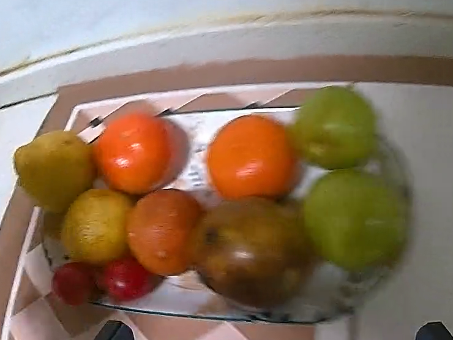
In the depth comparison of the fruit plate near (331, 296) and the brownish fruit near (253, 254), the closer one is the brownish fruit.
